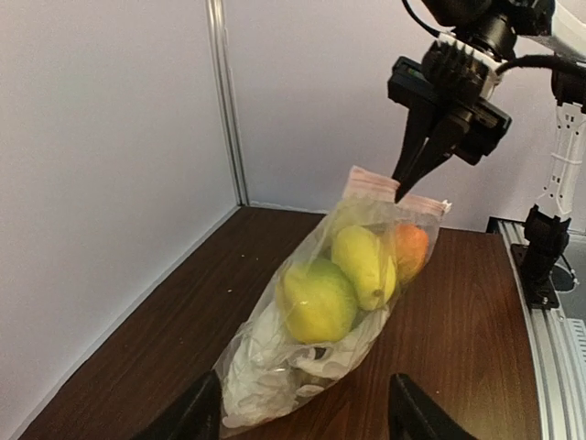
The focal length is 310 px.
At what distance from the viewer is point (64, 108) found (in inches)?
14.96

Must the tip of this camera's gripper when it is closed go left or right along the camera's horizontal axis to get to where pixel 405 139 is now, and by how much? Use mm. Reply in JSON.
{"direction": "right", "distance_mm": 78}

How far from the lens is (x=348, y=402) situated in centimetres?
35.3

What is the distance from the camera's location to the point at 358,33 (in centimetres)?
59.5

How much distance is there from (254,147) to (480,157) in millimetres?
691

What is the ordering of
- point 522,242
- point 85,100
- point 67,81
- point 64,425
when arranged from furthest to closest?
point 522,242 → point 85,100 → point 67,81 → point 64,425

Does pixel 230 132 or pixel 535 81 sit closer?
pixel 535 81

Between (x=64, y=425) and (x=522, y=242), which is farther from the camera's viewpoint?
(x=522, y=242)

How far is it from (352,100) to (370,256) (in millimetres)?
551

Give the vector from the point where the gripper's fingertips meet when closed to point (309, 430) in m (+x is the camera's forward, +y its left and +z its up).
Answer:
(0.232, -0.009, -0.194)

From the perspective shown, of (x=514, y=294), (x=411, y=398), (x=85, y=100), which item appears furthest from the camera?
(x=514, y=294)

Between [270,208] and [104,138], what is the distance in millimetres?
480

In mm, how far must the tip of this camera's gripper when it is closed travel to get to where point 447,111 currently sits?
211

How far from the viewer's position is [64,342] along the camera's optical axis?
0.407 metres

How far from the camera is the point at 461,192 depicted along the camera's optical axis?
692 mm

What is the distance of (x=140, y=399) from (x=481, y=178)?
0.824 meters

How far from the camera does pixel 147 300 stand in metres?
0.556

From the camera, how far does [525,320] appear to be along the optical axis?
0.415m

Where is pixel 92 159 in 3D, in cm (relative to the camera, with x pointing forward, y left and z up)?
(45.3, 36.9, 12.3)

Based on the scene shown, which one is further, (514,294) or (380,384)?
(514,294)

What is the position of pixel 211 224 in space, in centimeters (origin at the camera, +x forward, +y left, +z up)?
(81.0, 24.0, 1.4)

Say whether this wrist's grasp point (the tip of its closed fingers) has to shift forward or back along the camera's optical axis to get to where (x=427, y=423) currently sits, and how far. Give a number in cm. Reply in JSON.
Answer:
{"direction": "back", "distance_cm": 3.2}

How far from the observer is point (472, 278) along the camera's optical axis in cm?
52.7

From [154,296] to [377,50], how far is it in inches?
28.10

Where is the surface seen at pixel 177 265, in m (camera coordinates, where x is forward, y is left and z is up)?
(0.665, 0.284, -0.083)

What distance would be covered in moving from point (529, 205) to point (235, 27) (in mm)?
888

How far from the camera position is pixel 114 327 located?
1.643 ft
